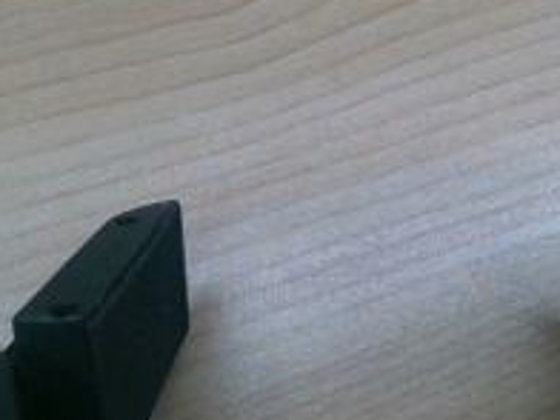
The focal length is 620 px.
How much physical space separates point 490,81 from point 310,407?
0.080 meters

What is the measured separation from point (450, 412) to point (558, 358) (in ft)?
0.071

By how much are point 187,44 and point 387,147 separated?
5.2 centimetres

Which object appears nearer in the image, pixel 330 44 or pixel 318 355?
pixel 318 355

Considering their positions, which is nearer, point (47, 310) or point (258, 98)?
point (47, 310)

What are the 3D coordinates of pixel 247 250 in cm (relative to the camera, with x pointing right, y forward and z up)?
(-0.6, 11.8, -0.8)

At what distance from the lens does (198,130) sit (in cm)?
13.1

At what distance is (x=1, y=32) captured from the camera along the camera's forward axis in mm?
147

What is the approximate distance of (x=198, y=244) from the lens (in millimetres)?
119

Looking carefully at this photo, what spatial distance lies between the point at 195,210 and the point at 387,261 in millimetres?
38

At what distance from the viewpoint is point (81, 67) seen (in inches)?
5.55

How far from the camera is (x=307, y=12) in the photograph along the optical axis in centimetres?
14.6

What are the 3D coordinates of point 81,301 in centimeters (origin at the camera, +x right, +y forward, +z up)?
(-2.1, 6.8, -1.0)

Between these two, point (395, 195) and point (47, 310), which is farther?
point (395, 195)

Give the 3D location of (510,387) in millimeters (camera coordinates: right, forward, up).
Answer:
(39, 102, -30)

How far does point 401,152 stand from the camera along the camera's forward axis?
0.126m

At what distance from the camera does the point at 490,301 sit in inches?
4.32

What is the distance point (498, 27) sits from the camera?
5.55 inches

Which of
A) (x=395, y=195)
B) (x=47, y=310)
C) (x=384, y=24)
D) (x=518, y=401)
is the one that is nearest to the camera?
(x=47, y=310)

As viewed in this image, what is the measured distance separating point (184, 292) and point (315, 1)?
0.080 meters

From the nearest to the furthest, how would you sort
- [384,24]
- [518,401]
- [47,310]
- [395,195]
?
[47,310]
[518,401]
[395,195]
[384,24]

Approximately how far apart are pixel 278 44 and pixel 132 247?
0.077 m

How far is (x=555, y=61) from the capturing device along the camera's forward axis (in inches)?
5.32
